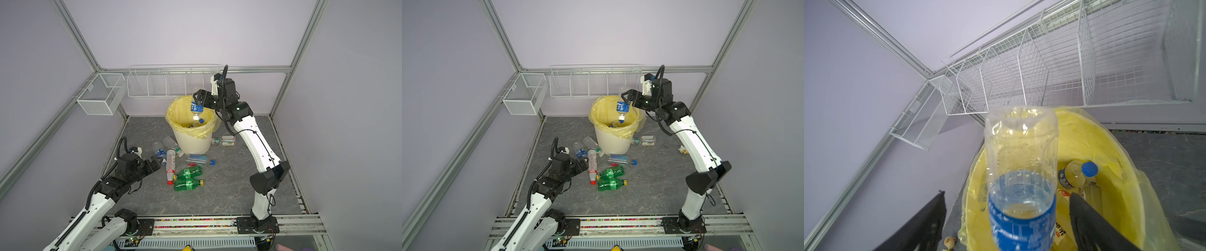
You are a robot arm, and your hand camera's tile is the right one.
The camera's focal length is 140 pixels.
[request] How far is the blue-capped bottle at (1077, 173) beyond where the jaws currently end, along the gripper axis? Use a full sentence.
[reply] The blue-capped bottle at (1077, 173) lies ahead of the gripper tips, along the gripper axis, by 20.0 cm.
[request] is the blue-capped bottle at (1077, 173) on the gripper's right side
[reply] Yep.
